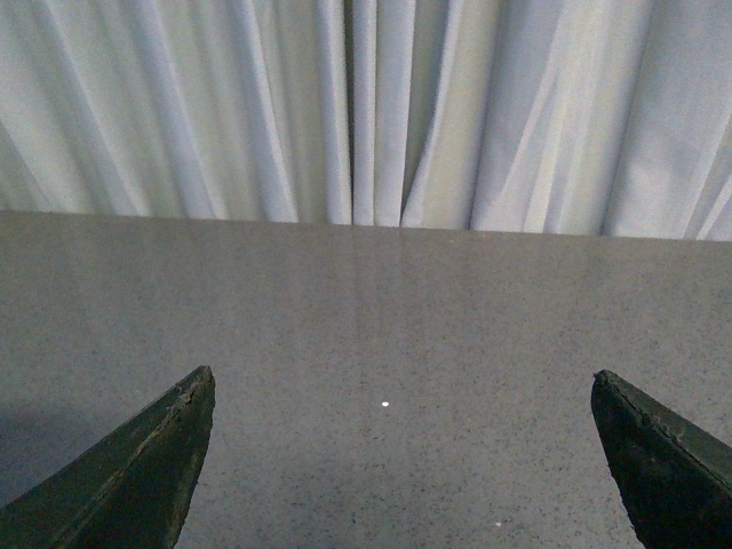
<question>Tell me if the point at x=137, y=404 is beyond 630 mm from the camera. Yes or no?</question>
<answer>No.</answer>
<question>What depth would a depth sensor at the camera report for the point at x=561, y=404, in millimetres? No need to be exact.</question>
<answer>394 mm.</answer>
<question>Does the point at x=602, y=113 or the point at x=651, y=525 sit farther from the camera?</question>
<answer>The point at x=602, y=113.</answer>
